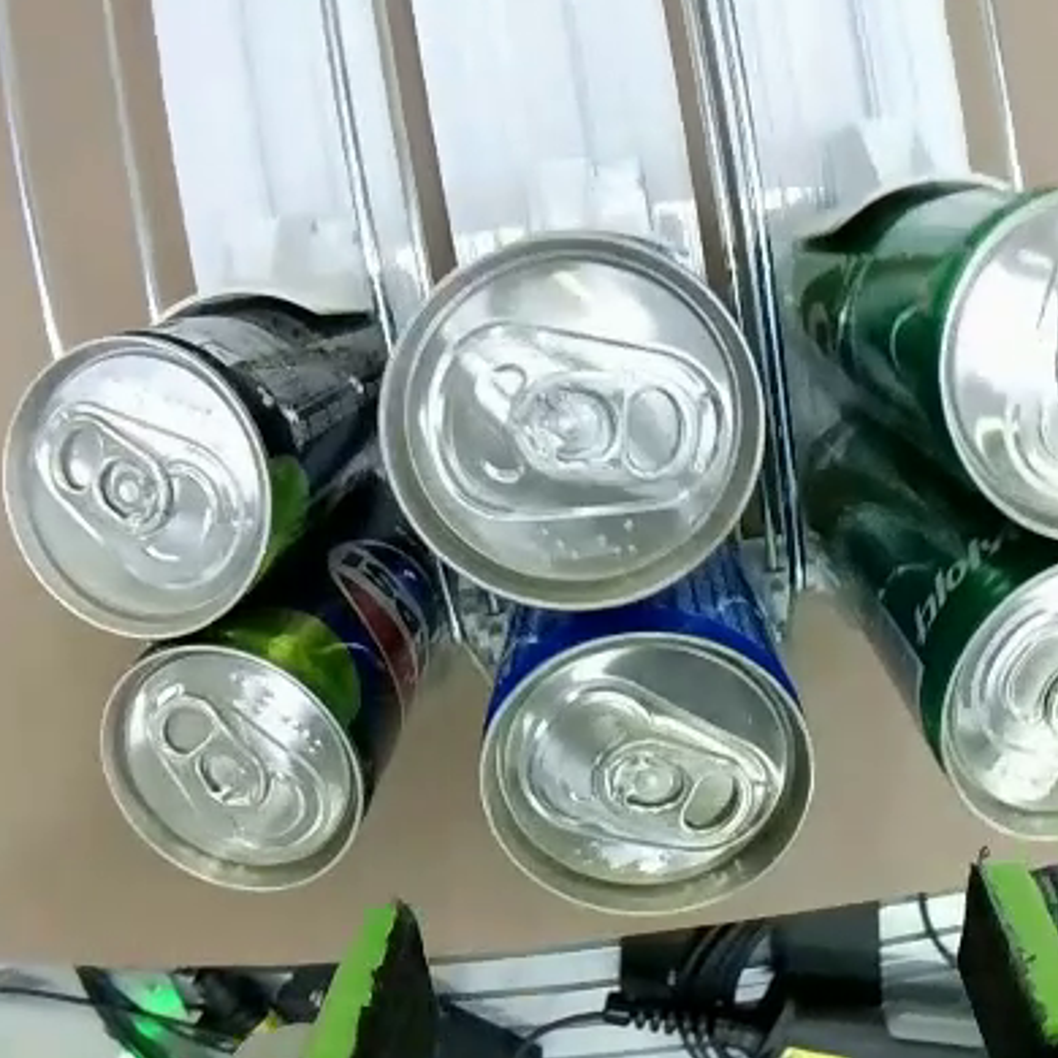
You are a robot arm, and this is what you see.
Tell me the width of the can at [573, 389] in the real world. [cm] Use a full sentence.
The can at [573, 389] is approximately 5.1 centimetres in width.
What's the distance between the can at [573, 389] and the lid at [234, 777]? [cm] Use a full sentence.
The distance separating the can at [573, 389] and the lid at [234, 777] is roughly 9.7 centimetres.
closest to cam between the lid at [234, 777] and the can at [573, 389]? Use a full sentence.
Looking at the lid at [234, 777] and the can at [573, 389], the camera sits closer to the can.
